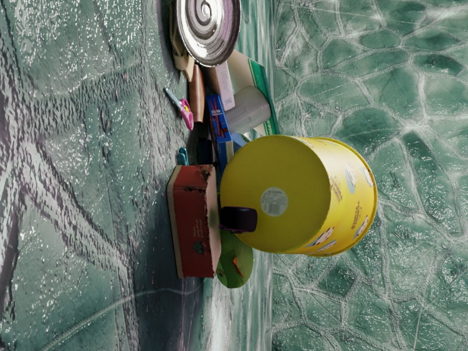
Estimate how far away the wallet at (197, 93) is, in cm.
104.0
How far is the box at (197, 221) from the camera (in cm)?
89.1
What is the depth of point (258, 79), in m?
1.214
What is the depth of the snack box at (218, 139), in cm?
105.1
